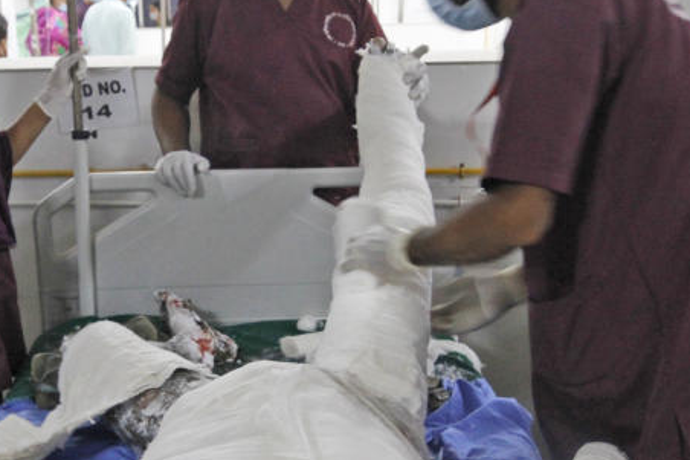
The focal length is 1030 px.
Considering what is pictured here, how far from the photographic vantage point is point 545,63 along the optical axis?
1501mm

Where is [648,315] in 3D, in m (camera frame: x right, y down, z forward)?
(0.46, 0.13, 1.63)

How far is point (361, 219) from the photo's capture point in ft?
6.64

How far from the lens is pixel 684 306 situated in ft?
5.22

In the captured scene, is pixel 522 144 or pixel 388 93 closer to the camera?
pixel 522 144

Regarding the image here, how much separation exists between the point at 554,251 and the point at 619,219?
0.13 m

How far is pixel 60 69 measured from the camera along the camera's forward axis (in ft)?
8.64

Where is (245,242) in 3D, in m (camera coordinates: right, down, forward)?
(-0.28, 0.03, 2.86)

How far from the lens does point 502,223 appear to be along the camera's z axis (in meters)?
1.52

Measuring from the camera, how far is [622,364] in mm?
1671

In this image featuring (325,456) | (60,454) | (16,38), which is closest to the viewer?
(325,456)

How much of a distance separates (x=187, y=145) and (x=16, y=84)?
29.3 inches

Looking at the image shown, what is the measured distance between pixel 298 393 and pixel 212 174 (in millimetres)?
1267

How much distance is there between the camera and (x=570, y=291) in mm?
1696

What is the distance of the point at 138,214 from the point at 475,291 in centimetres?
110

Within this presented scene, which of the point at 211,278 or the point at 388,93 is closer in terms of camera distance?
the point at 388,93

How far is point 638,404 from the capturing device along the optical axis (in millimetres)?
1693

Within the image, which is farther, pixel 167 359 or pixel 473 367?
pixel 473 367

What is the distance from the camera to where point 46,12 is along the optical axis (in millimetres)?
6204

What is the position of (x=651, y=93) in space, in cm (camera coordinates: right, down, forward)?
(44, -19, 156)

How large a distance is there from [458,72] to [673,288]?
5.99 ft

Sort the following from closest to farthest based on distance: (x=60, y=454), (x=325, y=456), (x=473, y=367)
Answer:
(x=325, y=456) → (x=60, y=454) → (x=473, y=367)

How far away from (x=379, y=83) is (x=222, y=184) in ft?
2.11
